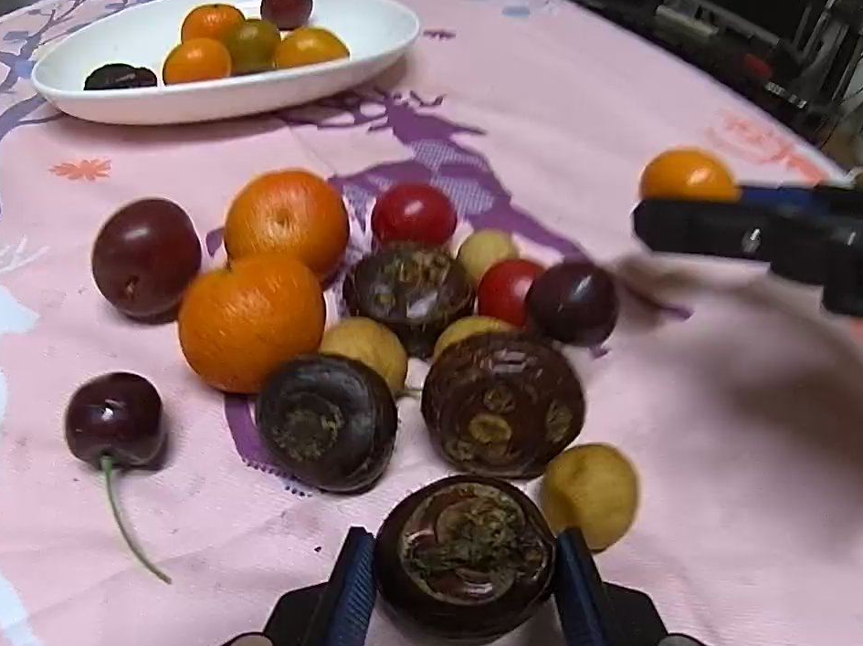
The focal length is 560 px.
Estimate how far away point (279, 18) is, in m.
0.328
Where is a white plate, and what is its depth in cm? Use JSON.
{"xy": [376, 26], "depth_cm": 33.3}
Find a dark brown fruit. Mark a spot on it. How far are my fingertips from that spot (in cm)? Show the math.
Where the fingertips would meet: pixel (461, 553), depth ≈ 13.1 cm
Dark brown fruit: pixel (462, 553), depth ≈ 11.0 cm
Ahead = object depth - fingertip depth = 11.0 - 13.1 = -2.1 cm
Right of the fingertips ≈ 0.0 cm
Down from the fingertips ≈ -0.5 cm
Total distance = √(ahead² + right² + down²) = √((-2.1)² + 0.0² + (-0.5)²) = 2.2 cm
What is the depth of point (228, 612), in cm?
12.0
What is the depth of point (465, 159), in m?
0.256
